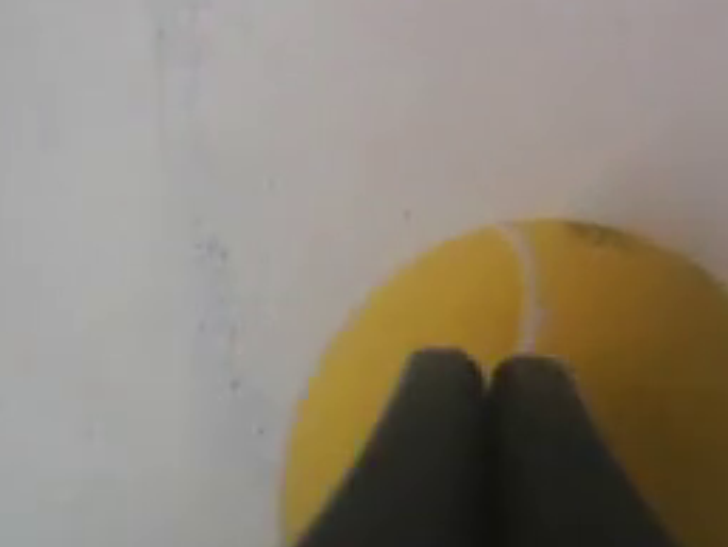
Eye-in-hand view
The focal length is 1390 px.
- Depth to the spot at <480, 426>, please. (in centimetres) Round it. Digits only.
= 10
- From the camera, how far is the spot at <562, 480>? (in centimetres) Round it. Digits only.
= 10
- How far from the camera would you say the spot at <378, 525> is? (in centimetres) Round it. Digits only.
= 9
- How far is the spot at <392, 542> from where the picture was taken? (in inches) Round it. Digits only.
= 3
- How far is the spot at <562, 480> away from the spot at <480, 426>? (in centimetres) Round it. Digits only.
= 1
